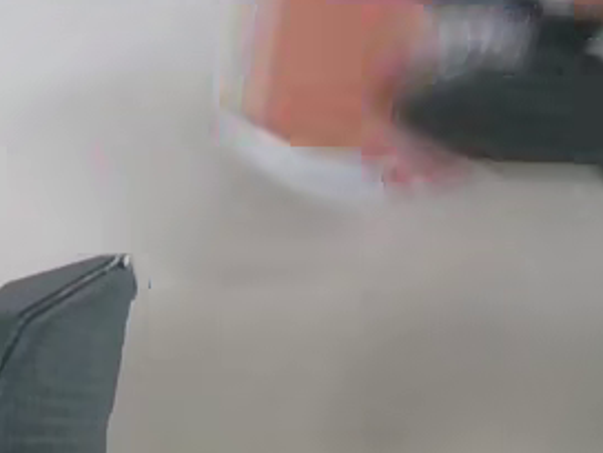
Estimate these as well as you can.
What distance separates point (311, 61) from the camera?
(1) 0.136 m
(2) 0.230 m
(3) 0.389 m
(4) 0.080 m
2
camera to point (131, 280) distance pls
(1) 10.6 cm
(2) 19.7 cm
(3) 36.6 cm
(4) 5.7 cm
1
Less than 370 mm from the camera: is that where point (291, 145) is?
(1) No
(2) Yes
2
